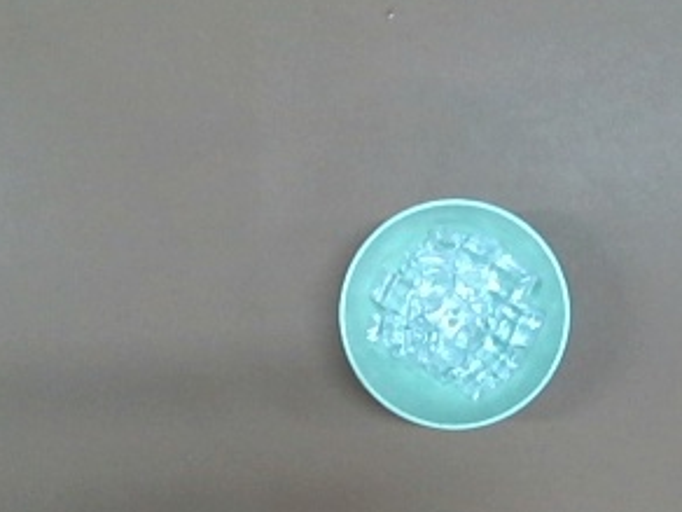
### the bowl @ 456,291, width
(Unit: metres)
Roughly 0.135 metres.

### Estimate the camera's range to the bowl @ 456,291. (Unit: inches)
About 21.8 inches.

